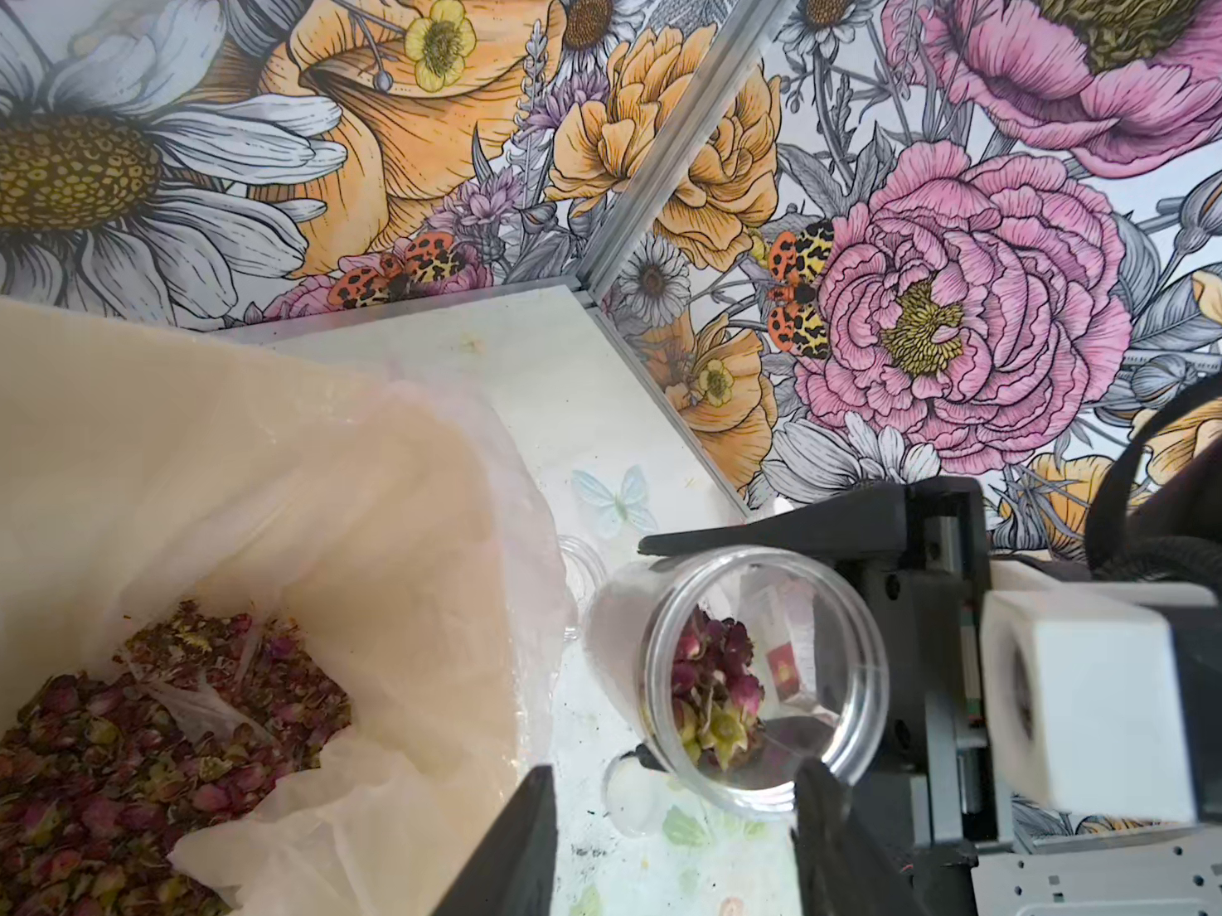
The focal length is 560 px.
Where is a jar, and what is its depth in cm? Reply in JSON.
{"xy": [819, 665], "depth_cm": 14.2}
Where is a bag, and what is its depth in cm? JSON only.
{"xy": [133, 467], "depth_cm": 22.3}
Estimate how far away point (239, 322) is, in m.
0.510
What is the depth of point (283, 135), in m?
0.407
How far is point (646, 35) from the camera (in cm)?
56.7
